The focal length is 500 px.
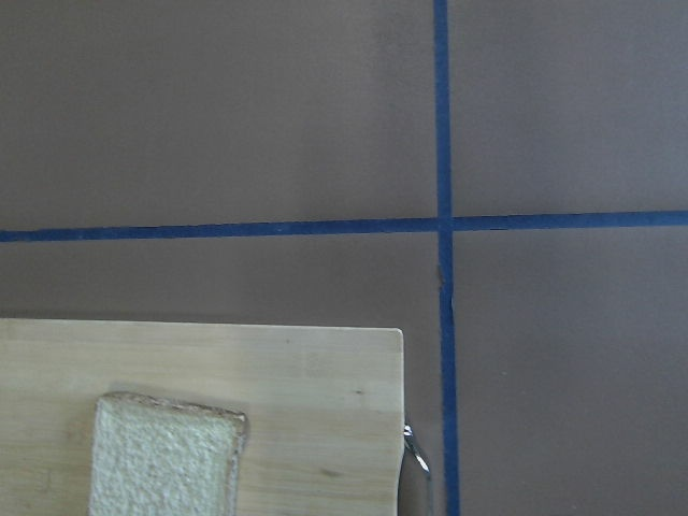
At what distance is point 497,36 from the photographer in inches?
14.35

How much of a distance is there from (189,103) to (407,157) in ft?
0.59

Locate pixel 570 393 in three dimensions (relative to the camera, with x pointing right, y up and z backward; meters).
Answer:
(0.153, -0.094, -0.338)

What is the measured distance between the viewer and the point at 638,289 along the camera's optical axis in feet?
1.10

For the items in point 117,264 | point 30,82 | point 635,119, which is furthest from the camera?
point 30,82

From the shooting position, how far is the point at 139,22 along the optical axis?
41.2cm

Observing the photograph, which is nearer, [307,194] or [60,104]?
[307,194]

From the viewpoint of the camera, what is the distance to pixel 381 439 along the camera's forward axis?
34.1 cm

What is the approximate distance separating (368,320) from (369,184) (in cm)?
10.1

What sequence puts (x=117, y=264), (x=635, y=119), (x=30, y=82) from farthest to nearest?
(x=30, y=82)
(x=117, y=264)
(x=635, y=119)

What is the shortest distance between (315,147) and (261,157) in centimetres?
4.3

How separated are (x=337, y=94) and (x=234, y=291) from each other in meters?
0.17

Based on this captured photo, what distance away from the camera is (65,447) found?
14.71 inches

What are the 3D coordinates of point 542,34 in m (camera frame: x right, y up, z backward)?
(0.143, 0.160, -0.359)

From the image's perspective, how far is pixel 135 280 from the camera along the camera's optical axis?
393mm

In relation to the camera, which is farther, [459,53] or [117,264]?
[117,264]

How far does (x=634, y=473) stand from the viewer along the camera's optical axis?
0.33m

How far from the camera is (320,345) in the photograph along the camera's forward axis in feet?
1.16

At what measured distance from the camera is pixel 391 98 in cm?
37.3

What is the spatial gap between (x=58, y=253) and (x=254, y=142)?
0.19 m

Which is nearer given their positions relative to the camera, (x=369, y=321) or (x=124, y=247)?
(x=369, y=321)

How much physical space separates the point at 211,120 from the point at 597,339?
32.7 cm

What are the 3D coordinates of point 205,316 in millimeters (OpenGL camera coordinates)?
(-107, -46, -383)
